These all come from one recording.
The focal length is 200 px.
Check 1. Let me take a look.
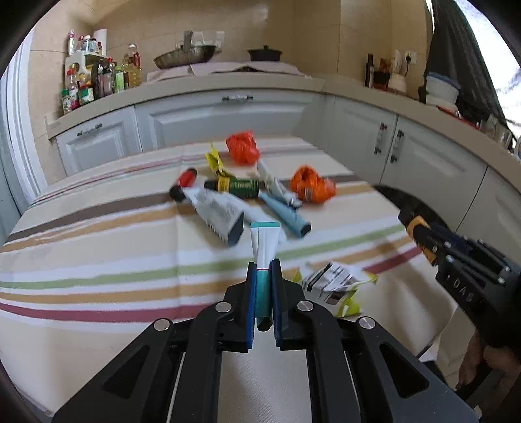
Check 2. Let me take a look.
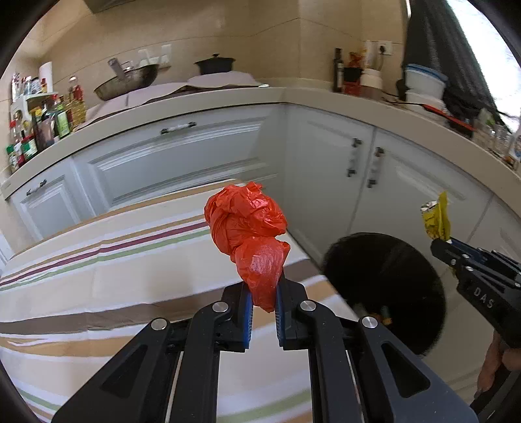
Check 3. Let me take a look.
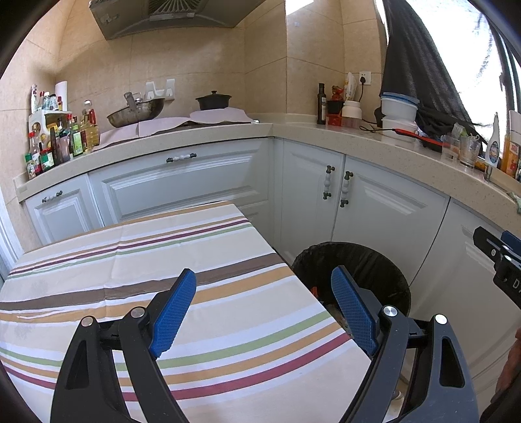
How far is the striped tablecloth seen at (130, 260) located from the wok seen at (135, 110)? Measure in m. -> 0.709 m
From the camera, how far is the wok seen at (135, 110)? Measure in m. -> 0.637 m
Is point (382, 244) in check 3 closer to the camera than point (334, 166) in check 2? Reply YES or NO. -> YES
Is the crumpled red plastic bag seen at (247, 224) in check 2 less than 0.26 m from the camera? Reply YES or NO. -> YES
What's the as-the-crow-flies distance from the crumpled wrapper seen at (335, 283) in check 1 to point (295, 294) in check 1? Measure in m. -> 0.050 m
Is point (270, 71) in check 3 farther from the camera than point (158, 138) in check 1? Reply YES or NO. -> YES
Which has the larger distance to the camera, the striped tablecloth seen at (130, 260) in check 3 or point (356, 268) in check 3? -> Point (356, 268) in check 3
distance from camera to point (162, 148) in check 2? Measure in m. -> 0.569 m
